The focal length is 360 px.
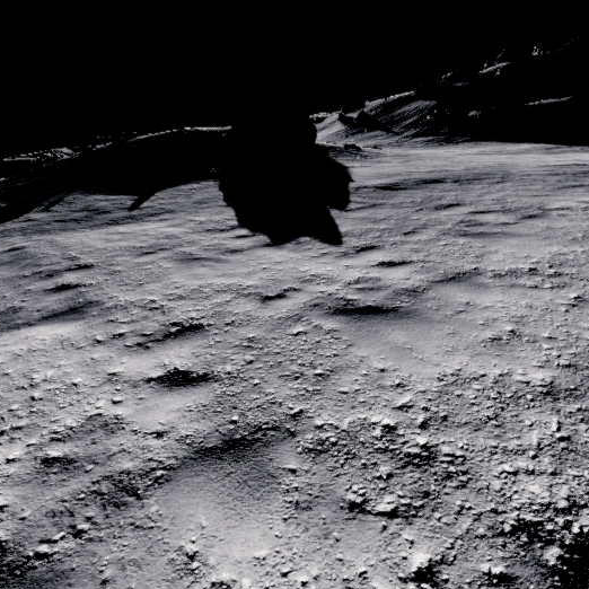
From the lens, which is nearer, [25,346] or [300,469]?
[300,469]

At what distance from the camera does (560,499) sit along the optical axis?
7.54ft

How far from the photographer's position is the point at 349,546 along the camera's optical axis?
214 cm

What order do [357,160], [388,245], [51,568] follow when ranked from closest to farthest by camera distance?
1. [51,568]
2. [388,245]
3. [357,160]

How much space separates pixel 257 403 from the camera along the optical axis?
3.33 meters

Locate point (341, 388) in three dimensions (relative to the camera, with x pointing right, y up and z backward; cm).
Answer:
(44, -88, -343)

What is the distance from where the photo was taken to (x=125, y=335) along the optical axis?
4633mm

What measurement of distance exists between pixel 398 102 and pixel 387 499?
86491mm

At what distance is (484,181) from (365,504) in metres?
13.3

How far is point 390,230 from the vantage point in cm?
829

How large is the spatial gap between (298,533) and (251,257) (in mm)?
5685

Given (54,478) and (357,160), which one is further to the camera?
(357,160)

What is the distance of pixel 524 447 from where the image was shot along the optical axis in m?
2.66

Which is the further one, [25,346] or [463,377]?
[25,346]

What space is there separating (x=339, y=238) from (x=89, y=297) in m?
5.10

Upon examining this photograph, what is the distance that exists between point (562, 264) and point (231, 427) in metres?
5.49

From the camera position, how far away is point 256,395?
343cm

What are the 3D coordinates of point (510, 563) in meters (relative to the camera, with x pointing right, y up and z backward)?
(1.17, -1.46, -2.01)

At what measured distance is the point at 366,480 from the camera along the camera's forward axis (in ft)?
8.35

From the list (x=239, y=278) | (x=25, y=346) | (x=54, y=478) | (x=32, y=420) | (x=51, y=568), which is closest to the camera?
(x=51, y=568)

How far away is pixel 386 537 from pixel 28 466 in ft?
8.64

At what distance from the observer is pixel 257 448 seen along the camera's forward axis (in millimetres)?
2850

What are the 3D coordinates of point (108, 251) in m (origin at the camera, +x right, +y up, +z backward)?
(-4.35, 1.03, -8.37)
